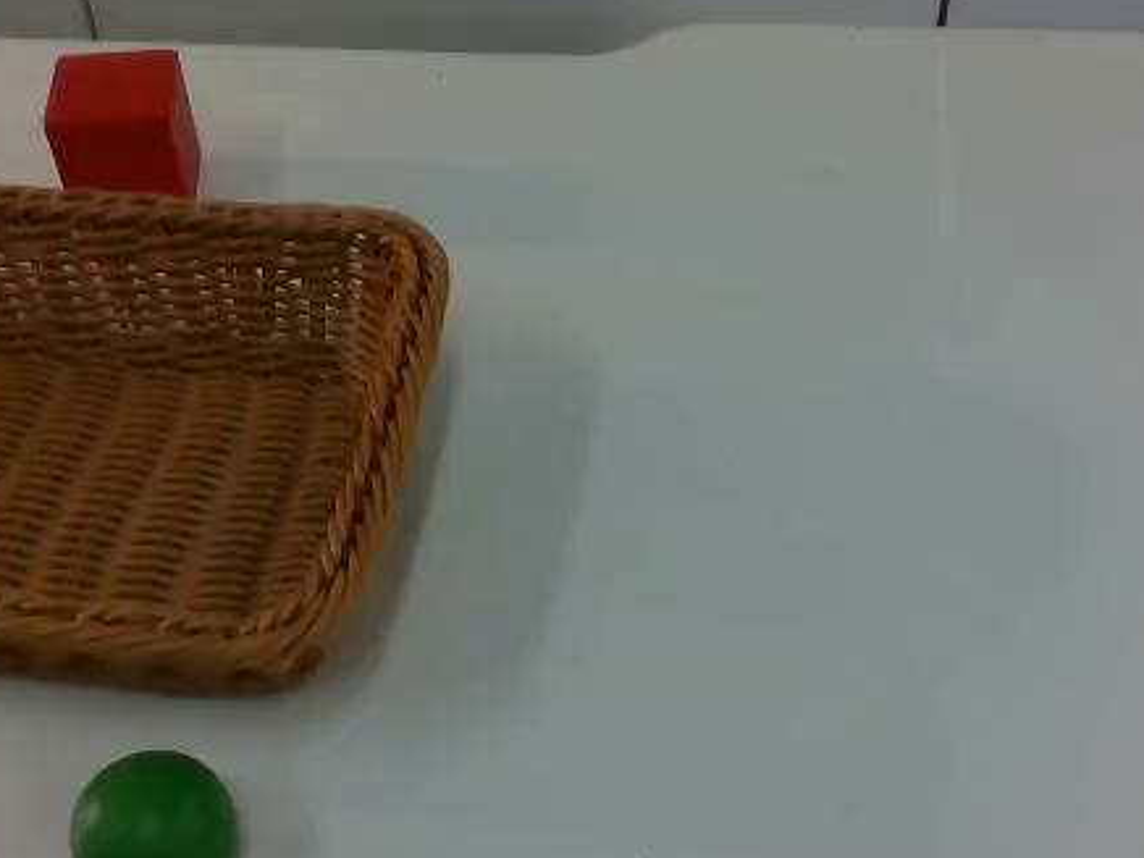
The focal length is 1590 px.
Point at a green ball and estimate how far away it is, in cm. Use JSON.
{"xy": [156, 822], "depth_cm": 42.4}
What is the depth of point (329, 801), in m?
0.466
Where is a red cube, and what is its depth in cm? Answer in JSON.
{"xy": [122, 119], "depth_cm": 61.3}
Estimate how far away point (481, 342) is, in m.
0.593
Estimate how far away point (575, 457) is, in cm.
55.3
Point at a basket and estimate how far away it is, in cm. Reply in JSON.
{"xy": [17, 429], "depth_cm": 55.0}
